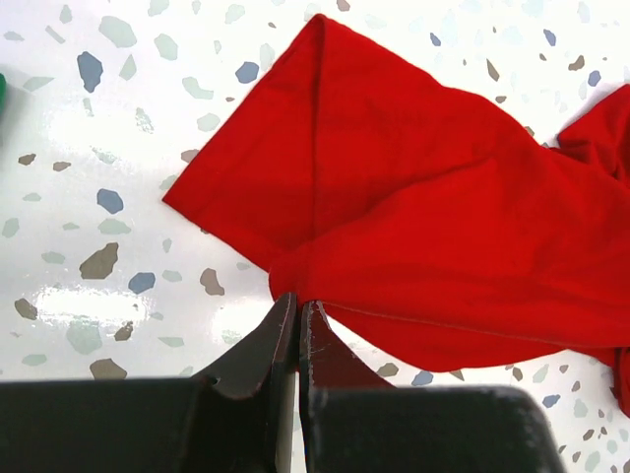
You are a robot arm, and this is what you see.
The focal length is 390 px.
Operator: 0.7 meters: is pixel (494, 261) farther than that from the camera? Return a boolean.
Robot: False
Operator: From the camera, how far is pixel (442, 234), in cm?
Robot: Looks like 27.6 centimeters.
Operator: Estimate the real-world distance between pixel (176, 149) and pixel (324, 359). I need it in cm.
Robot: Roughly 18.9 centimeters.
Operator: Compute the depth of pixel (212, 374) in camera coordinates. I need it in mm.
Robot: Somewhere near 75 millimeters.
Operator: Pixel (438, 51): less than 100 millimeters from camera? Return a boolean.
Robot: False
